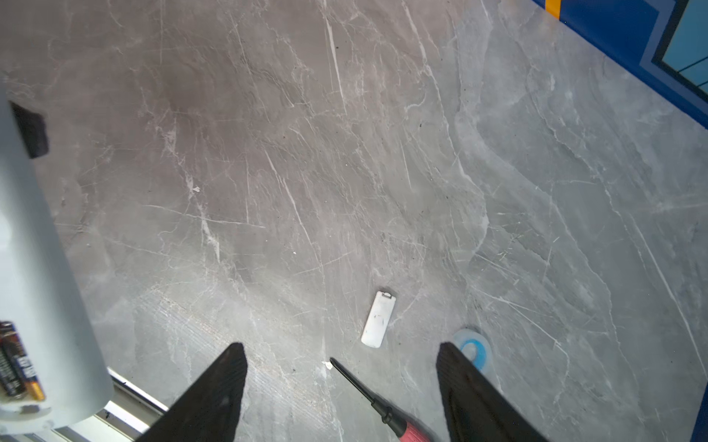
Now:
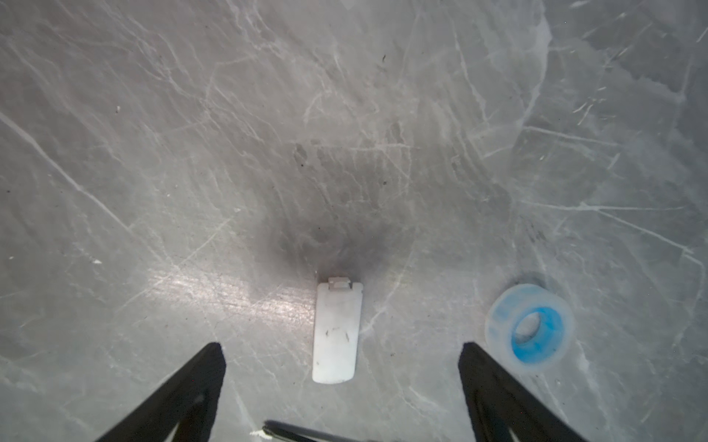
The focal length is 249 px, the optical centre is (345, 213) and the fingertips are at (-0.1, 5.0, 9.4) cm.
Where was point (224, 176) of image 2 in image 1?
[352, 235]
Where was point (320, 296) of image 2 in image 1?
[377, 296]
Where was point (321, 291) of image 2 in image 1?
[378, 294]
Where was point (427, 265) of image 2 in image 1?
[424, 302]
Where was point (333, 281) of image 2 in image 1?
[383, 292]
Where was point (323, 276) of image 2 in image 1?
[379, 289]
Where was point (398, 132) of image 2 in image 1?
[422, 240]
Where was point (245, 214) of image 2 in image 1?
[355, 253]
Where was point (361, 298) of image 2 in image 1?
[393, 305]
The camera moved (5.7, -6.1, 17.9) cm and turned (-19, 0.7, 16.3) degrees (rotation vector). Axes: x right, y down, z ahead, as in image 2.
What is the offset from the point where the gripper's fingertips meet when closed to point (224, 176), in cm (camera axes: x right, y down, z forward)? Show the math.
Same point in image 1: (352, 235)
Lens distortion: small
Without the rotation = (352, 235) rotated by (19, -0.7, -16.3) degrees = (343, 150)
Parallax in x = 343 - 224 = 119 px
Pixels from centre = 343 - 345 = -2 px
Depth = (focal length * move right - pixels from centre * move ahead) / parallax = (249 * 5.7 - (-2) * 17.9) / 119 = (1419.3 - (-35.8)) / 119 = 1455.1 / 119 = 12.2 cm
Right of the camera = (x - centre x) * depth / focal length = (224 - 345) * 12.2 / 249 = -5.9 cm
Down from the camera = (y - centre y) * depth / focal length = (176 - 213) * 12.2 / 249 = -1.8 cm
From the fingertips = (right, down, depth) - fingertips = (-5.9, -1.8, 12.2) - (-0.1, 5.0, 9.4) = (-5.8, -6.8, 2.8) cm
Is that point where the fingertips would close? no
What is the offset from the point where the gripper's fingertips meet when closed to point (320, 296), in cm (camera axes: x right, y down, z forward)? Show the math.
Same point in image 1: (377, 296)
Lens distortion: small
Without the rotation = (377, 296) rotated by (19, -0.7, -16.3) degrees = (382, 200)
Parallax in y = 200 - 296 = -96 px
Pixels from centre = 200 - 213 = -13 px
Depth = (focal length * move down - pixels from centre * move ahead) / parallax = (249 * (-6.1) - (-13) * 17.9) / (-96) = (-1518.9 - (-232.7)) / (-96) = -1286.2 / (-96) = 13.4 cm
Right of the camera: about -1.3 cm
Down from the camera: about 4.2 cm
From the fingertips = (right, down, depth) - fingertips = (-1.3, 4.2, 13.4) - (-0.1, 5.0, 9.4) = (-1.2, -0.8, 4.0) cm
Is that point where the fingertips would close? no
